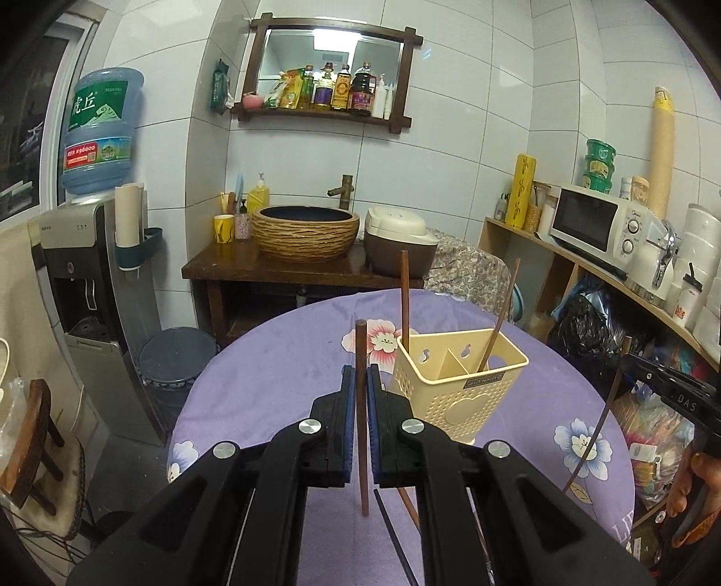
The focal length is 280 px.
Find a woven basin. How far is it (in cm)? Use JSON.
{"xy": [307, 235], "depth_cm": 79.6}
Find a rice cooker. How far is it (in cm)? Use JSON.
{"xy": [399, 239], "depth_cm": 78.2}
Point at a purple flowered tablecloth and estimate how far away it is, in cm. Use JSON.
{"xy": [280, 361], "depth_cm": 43.7}
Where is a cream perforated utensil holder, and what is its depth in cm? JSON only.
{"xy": [455, 383], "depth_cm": 23.2}
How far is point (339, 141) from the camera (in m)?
1.05
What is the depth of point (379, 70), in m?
0.91
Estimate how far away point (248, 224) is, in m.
1.01
